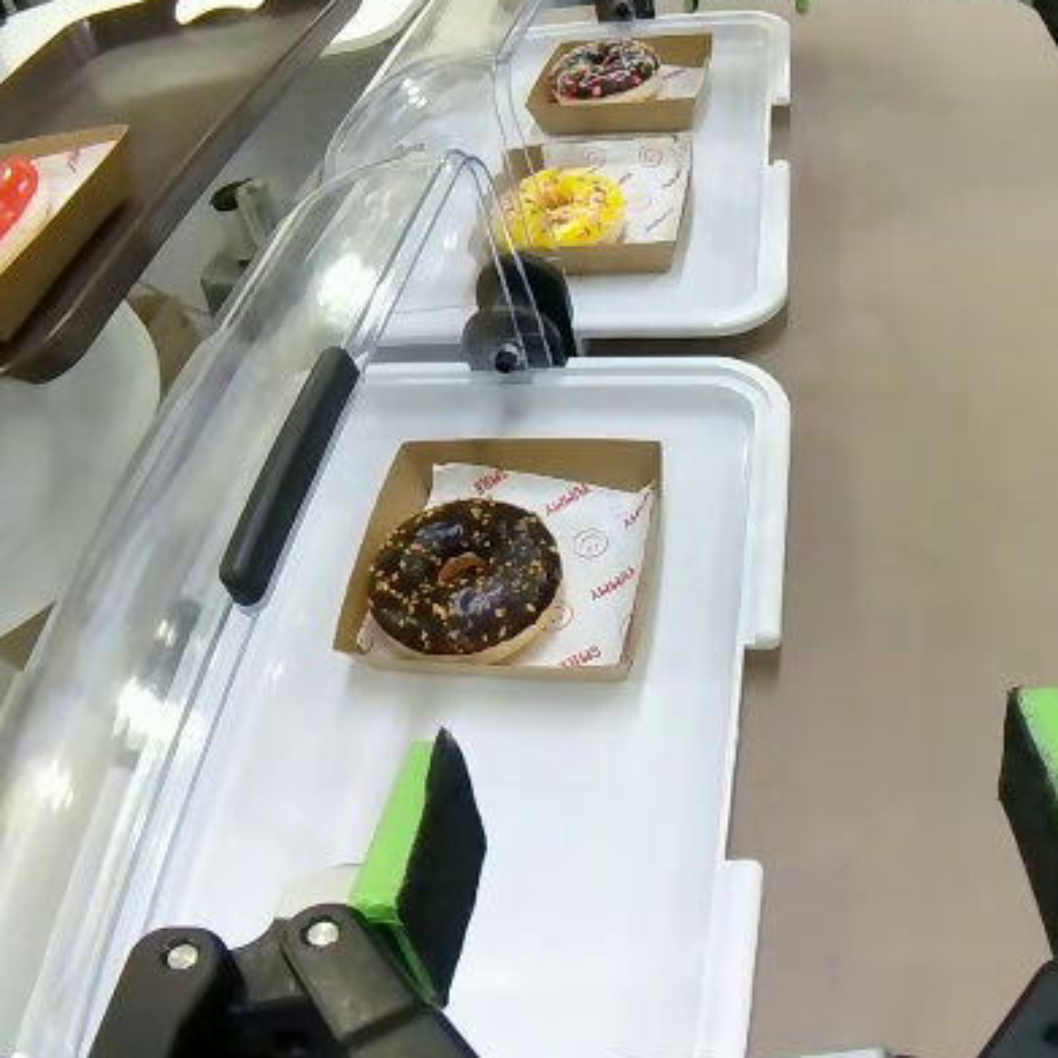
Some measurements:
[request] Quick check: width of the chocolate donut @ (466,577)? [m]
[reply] Roughly 0.091 m
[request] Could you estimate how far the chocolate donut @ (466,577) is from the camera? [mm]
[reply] Roughly 451 mm
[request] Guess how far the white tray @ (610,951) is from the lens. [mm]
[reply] Roughly 352 mm
